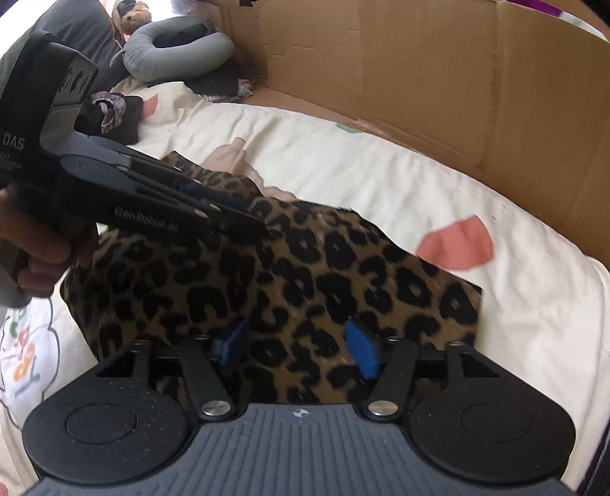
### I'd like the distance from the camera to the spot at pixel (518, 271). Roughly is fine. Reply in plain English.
Somewhere near 18 centimetres.

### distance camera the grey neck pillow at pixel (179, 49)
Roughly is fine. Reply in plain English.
44 centimetres, roughly.

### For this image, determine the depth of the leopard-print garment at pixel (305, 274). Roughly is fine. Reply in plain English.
17 centimetres from the camera.

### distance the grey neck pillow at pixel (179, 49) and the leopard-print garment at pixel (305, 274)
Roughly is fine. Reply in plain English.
~61 centimetres

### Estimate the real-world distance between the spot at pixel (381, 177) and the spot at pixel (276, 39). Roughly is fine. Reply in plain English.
Best guess: 42 centimetres.

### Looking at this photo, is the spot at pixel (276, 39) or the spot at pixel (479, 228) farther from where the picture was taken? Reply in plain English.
It's the spot at pixel (276, 39).

